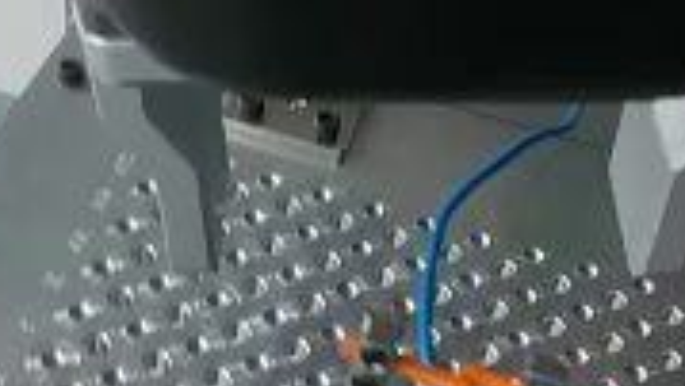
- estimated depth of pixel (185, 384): 14 inches
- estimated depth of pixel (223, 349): 15 inches
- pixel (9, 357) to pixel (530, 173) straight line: 8 inches
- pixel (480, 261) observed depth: 16 inches
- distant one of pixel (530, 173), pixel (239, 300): pixel (530, 173)
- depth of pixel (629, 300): 16 inches
